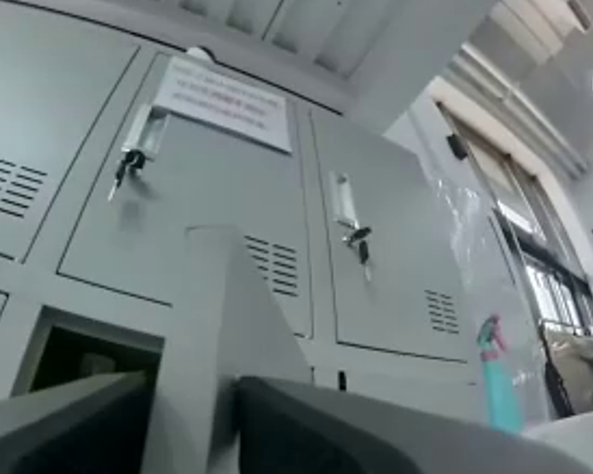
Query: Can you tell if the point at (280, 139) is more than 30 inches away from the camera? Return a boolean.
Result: false
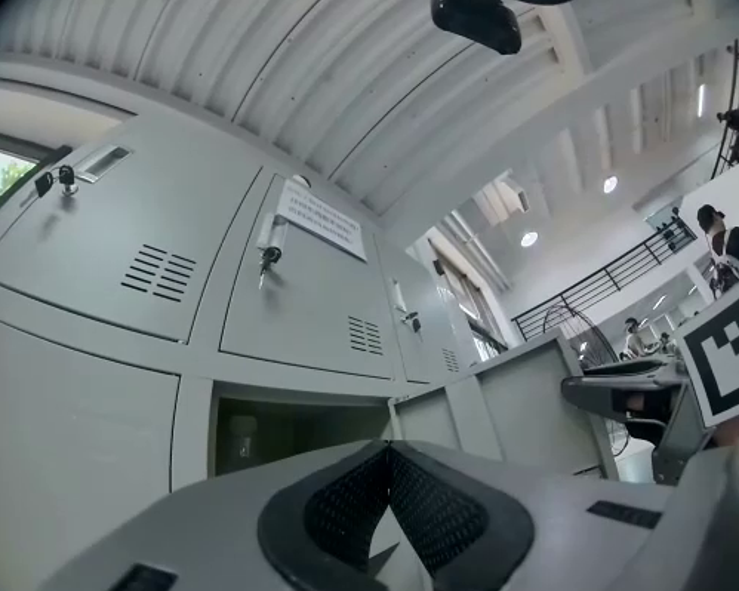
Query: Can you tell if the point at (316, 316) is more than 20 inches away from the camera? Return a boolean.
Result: false
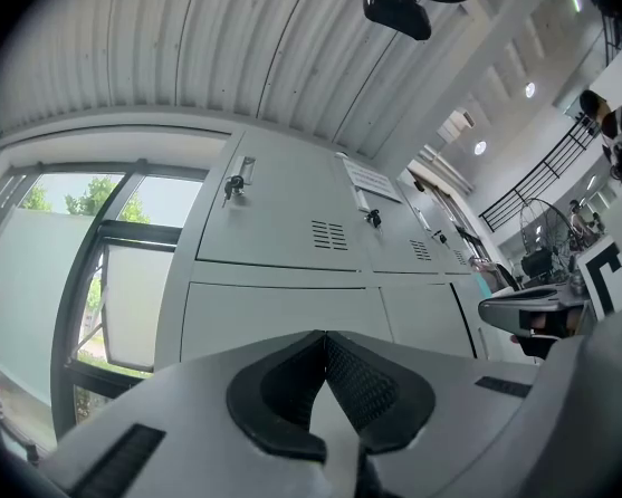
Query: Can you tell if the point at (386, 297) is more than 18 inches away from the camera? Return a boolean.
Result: false
